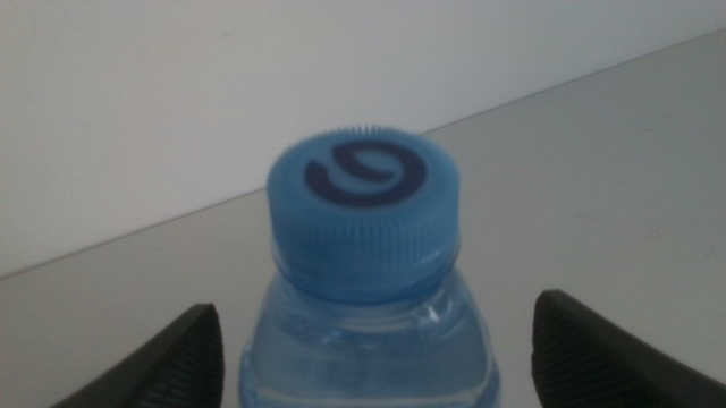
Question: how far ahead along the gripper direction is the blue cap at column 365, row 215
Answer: 22 cm

